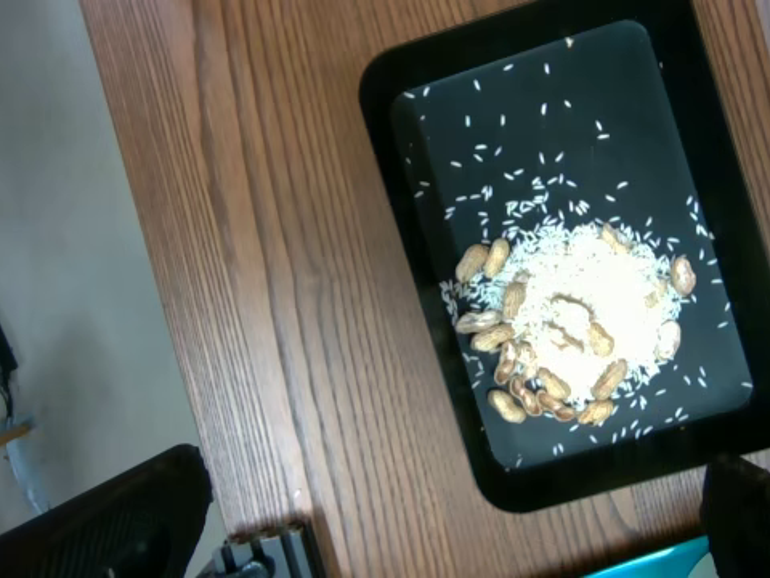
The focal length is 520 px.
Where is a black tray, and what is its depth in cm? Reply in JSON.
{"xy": [636, 37], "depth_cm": 31.5}
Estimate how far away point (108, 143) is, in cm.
117.5
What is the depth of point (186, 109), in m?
0.34
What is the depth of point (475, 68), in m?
0.32
